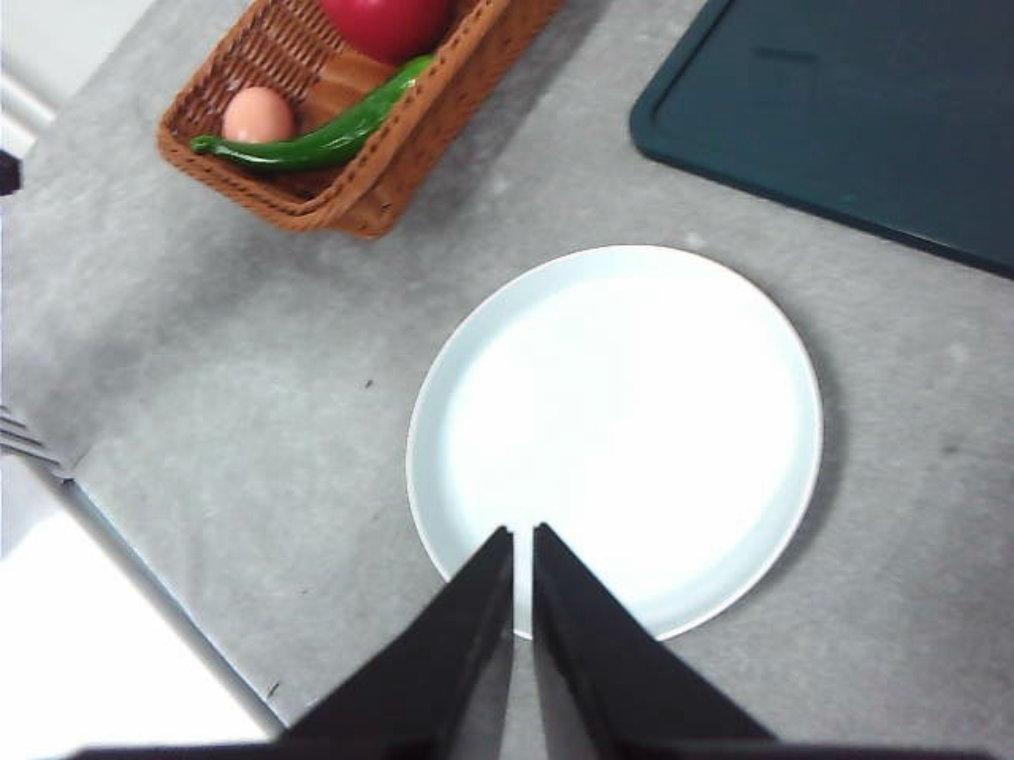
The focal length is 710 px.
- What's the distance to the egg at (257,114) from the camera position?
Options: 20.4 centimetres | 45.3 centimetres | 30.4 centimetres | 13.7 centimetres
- 45.3 centimetres
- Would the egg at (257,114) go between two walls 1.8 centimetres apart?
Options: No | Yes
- No
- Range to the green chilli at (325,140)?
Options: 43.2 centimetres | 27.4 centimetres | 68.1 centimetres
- 43.2 centimetres
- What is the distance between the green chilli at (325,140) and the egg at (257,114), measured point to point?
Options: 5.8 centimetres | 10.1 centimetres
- 5.8 centimetres
